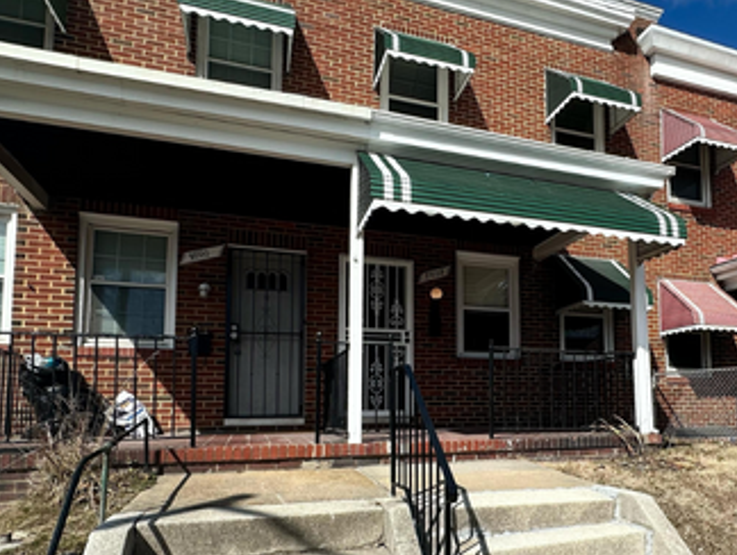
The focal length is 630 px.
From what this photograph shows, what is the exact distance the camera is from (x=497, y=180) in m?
7.17

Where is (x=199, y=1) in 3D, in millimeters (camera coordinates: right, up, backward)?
(-1871, 3241, -8667)

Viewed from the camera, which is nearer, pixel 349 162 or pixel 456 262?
pixel 349 162

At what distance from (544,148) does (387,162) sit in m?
2.00

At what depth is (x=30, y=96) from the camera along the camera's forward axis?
648 cm

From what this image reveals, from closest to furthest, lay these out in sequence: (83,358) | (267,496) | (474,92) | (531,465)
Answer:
(267,496)
(531,465)
(83,358)
(474,92)

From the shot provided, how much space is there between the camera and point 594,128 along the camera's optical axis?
10.3 metres

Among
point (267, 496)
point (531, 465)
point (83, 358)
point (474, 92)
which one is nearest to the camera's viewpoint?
point (267, 496)

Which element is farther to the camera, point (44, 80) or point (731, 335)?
point (731, 335)

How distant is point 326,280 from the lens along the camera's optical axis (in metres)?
8.95

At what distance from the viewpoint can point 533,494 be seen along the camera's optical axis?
4.45 m

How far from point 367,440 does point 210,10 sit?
5523 mm

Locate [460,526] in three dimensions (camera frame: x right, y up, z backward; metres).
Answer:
(0.62, -1.67, -3.99)

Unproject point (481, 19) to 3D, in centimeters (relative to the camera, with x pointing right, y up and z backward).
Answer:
(188, 401, -1029)

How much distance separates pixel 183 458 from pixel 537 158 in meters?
4.98

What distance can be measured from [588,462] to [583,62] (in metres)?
7.20

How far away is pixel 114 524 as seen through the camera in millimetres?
3824

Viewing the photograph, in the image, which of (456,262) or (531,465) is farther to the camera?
(456,262)

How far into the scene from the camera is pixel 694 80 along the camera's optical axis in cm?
1095

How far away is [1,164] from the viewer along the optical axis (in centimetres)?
753

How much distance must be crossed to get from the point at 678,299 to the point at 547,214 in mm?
4263

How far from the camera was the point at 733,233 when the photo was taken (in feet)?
34.8

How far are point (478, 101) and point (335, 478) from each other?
263 inches
